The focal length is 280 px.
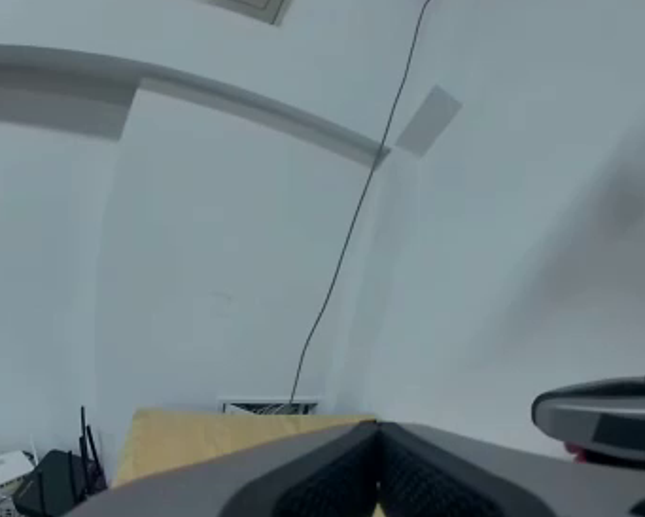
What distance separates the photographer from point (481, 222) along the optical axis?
56.9cm

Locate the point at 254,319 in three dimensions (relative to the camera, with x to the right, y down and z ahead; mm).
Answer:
(-188, 163, 773)

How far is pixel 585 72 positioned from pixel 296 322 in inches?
36.37

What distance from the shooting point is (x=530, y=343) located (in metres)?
0.406

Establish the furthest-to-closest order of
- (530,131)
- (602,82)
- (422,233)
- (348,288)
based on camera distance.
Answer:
(348,288)
(422,233)
(530,131)
(602,82)

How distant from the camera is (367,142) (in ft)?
2.596

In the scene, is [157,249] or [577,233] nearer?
[577,233]

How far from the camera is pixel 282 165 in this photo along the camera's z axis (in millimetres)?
751

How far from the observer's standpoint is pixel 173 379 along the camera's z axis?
714mm

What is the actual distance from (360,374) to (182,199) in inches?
27.64

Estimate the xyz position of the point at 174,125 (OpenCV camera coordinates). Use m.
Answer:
(-0.362, -0.319, 0.649)

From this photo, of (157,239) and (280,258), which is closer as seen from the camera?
(157,239)

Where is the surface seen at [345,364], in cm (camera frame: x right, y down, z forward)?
(6.3, 32.3, 83.4)

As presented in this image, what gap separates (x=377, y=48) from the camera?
739 millimetres

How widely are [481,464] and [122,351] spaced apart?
33.19 inches

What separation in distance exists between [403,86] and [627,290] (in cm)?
77.6

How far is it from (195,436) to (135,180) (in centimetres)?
58.5

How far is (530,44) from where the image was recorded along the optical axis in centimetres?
49.7

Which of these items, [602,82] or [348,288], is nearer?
[602,82]

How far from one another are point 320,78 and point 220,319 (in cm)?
68.0

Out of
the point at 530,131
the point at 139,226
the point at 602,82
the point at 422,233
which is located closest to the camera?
the point at 602,82

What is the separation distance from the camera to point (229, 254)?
0.733m

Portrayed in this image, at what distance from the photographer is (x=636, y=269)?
0.265 m
